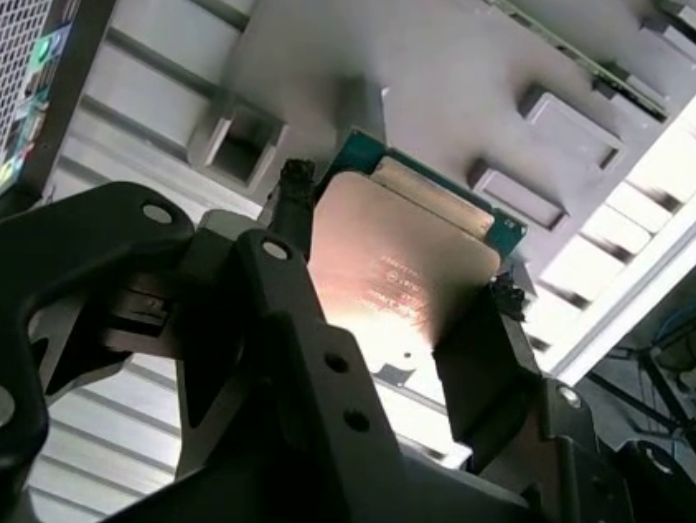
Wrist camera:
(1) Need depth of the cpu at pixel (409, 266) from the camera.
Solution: 14.4cm.
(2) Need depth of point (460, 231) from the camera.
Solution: 14.0cm.
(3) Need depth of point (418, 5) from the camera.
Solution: 32.9cm.
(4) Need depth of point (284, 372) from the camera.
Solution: 8.2cm.
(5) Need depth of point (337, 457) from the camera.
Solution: 7.0cm.
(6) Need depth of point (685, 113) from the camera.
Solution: 36.0cm.
